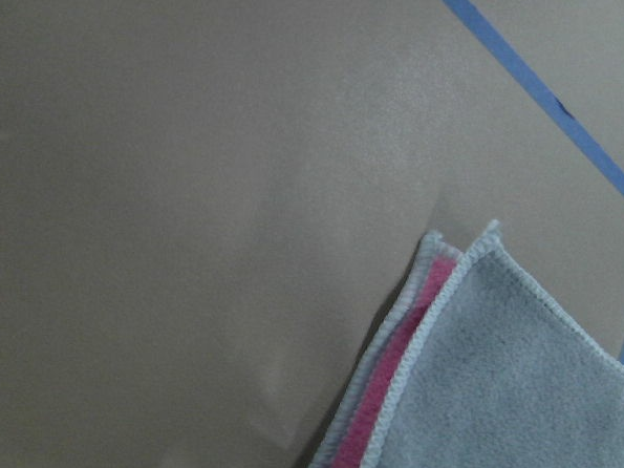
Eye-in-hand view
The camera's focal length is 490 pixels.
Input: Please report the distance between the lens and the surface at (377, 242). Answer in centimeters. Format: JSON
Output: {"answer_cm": 17.5}
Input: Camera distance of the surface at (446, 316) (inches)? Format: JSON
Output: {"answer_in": 7.1}
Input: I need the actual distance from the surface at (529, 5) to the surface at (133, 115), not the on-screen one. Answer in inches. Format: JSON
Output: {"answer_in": 6.9}
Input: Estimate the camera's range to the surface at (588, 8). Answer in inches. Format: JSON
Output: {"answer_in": 9.1}
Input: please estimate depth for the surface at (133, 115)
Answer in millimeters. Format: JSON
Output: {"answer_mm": 140}
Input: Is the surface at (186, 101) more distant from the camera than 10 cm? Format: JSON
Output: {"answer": true}
